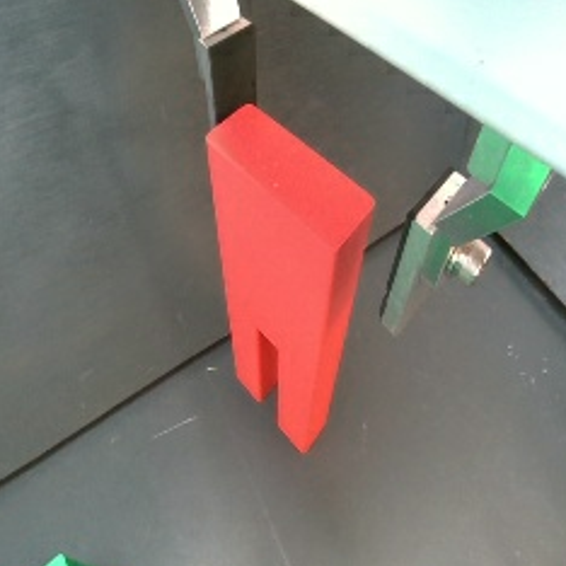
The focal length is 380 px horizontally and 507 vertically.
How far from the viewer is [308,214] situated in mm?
129

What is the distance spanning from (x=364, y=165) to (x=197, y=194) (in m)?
0.133

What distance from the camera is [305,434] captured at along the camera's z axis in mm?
218

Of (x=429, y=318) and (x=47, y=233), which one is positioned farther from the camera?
(x=429, y=318)

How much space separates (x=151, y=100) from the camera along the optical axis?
234mm

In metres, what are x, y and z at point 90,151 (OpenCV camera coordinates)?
(-0.114, -0.059, 0.224)

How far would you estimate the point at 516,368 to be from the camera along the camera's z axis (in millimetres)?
270

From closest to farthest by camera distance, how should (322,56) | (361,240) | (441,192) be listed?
(441,192)
(361,240)
(322,56)

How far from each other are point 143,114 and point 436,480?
0.818 feet

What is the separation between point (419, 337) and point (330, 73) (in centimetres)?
16.1

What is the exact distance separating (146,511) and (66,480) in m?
0.054

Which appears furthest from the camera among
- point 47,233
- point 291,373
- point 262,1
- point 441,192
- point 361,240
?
point 262,1

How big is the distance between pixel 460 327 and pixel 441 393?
0.047 meters

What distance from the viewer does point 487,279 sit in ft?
1.007

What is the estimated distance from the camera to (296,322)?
162mm

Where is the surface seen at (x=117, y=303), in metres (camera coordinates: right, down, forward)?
(-0.105, 0.010, 0.238)

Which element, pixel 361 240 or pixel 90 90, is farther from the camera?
pixel 90 90

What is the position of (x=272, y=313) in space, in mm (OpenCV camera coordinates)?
(-5, 11, 176)

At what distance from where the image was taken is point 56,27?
21.2cm

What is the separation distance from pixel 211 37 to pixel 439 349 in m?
0.220

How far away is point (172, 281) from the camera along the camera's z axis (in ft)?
0.822

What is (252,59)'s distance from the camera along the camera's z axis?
0.166m

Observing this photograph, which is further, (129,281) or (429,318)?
(429,318)
